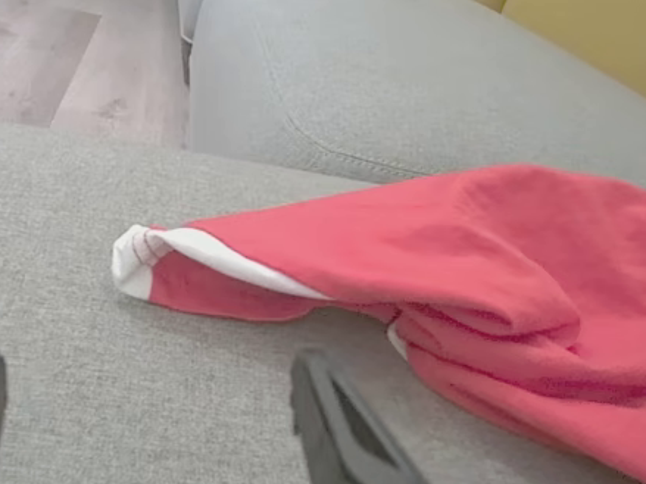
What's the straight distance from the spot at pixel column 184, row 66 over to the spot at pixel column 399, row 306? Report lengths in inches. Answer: 69.8 in
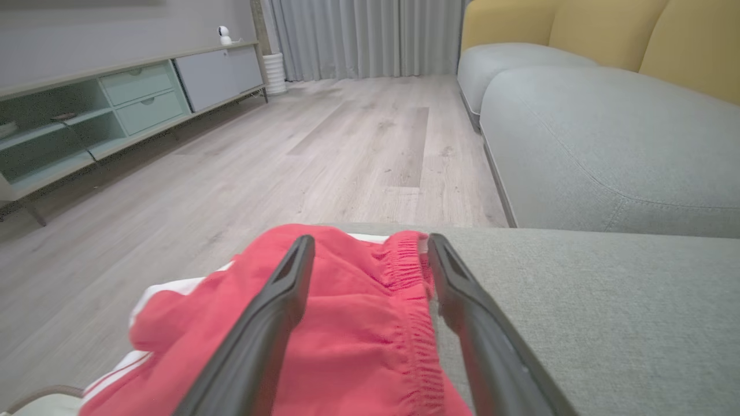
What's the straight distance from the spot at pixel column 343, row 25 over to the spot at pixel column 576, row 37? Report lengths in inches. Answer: 92.9 in
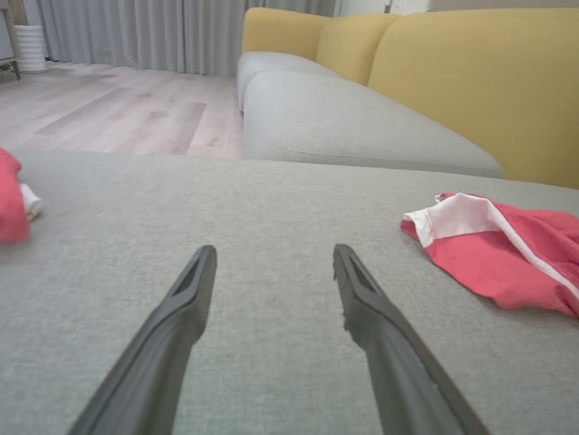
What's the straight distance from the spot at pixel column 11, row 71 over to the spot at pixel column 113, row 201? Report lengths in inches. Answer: 128.7 in
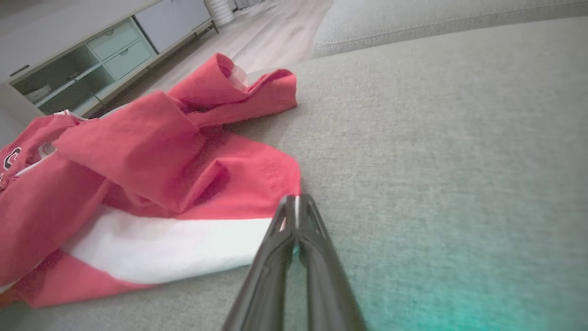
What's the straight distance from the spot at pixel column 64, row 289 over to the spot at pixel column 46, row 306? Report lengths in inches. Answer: 1.4 in
